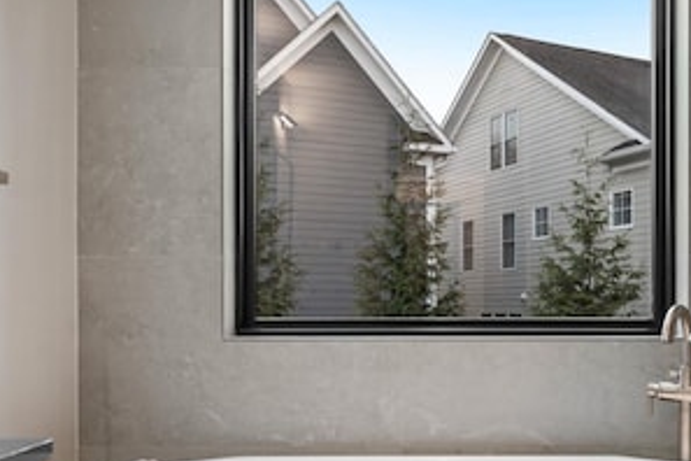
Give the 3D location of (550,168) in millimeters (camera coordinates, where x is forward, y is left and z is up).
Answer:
(3102, -683, 204)

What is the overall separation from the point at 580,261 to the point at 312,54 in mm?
1120

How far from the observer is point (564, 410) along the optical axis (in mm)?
2784

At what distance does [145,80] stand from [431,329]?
3.84ft

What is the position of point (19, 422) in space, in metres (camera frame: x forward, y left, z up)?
(2.53, 0.86, -0.51)

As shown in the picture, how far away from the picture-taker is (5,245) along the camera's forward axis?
2497 mm

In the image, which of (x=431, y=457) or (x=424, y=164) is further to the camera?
(x=424, y=164)

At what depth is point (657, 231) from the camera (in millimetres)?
2975

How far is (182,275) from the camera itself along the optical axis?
292 cm

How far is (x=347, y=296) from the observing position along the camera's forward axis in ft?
10.1

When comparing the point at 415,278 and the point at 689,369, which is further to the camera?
the point at 415,278

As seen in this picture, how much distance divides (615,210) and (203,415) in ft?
4.83

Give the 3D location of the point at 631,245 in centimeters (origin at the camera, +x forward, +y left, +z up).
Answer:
(300, -94, -5)

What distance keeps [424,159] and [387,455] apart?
0.99 m

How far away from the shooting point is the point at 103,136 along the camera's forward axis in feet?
9.75

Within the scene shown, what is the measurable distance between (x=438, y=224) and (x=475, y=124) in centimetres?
36

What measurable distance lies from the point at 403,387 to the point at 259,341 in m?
0.46

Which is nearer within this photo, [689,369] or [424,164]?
[689,369]

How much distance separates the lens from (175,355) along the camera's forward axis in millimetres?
2897

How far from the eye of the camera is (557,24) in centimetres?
314

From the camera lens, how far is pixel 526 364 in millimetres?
2812
